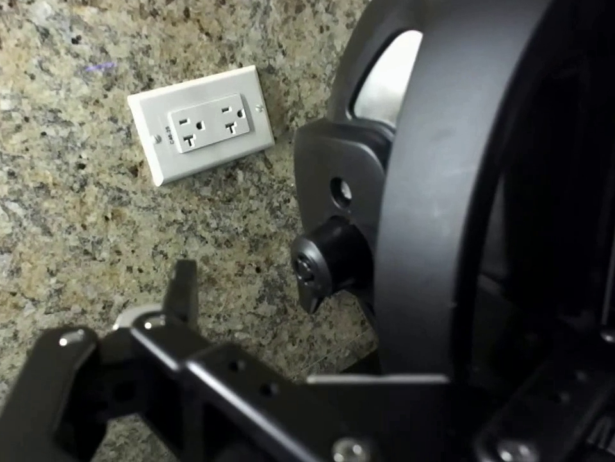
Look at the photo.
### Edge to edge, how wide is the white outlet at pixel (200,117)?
70 mm, roughly.

